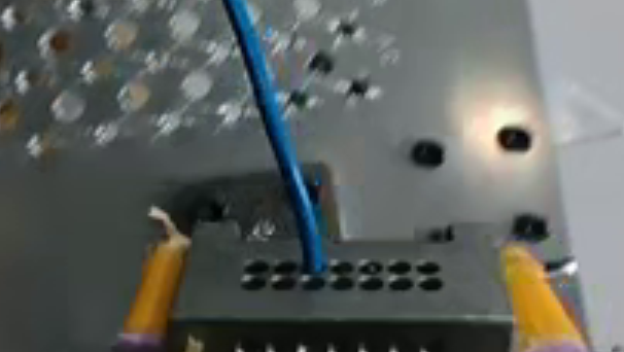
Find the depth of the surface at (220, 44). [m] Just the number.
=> 0.297
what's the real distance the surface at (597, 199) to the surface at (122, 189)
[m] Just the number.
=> 0.164
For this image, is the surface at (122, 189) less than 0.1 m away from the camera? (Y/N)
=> N
